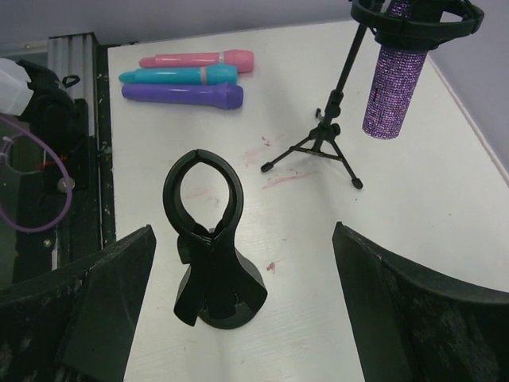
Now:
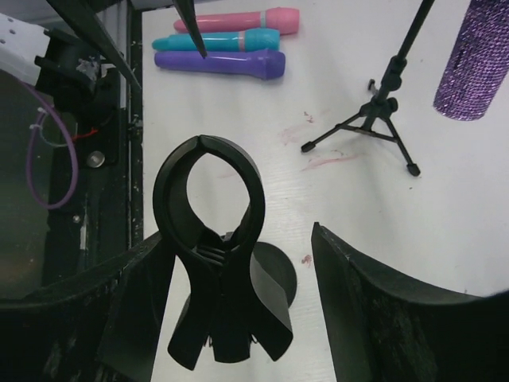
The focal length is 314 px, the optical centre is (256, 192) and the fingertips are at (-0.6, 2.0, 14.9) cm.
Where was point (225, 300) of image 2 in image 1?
[217, 267]
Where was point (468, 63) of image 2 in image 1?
[382, 97]
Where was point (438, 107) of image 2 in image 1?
[366, 129]
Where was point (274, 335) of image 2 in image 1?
[253, 292]
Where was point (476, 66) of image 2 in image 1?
[387, 99]
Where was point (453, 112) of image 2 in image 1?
[376, 133]
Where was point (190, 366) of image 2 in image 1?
[191, 323]
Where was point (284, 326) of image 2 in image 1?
[262, 288]
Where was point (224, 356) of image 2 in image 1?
[216, 315]
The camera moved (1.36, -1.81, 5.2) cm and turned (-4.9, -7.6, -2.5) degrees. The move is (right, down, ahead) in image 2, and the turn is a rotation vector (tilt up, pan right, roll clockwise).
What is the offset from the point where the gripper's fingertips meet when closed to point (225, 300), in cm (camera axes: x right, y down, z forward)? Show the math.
In image 1: (217, 267)
Lens distortion: small
With the camera's turn undone = (217, 267) rotated by (4.9, 7.6, 2.5) degrees = (257, 238)
Shift in y = 238 - 300 = -62 px
Pixels from centre = 238 - 192 = 46 px
Depth = (focal length * move down - pixels from centre * move ahead) / shift = (314 * (-1.81) - 46 * 5.2) / (-62) = (-568.34 - 239.2) / (-62) = -807.54 / (-62) = 13.0 cm
Right of the camera = (x - centre x) * depth / focal length = (225 - 256) * 13.0 / 314 = -1.3 cm
Down from the camera = (y - centre y) * depth / focal length = (300 - 192) * 13.0 / 314 = 4.5 cm
From the fingertips = (right, down, depth) - fingertips = (-1.3, 4.5, 13.0) - (-0.6, 2.0, 14.9) = (-0.7, 2.5, -1.9) cm
If I closed now, would that point be between the fingertips? maybe
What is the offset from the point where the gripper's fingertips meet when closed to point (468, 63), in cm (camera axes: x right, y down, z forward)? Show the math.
In image 1: (382, 97)
Lens distortion: small, but there's too little parallax to triangulate reliably
Depth by eye: about 20.6 cm
Right of the camera: about 14.2 cm
Down from the camera: about -8.6 cm
From the fingertips = (right, down, depth) - fingertips = (14.2, -8.6, 20.6) - (-0.6, 2.0, 14.9) = (14.8, -10.6, 5.7) cm
If I closed now, would that point be between the fingertips? no
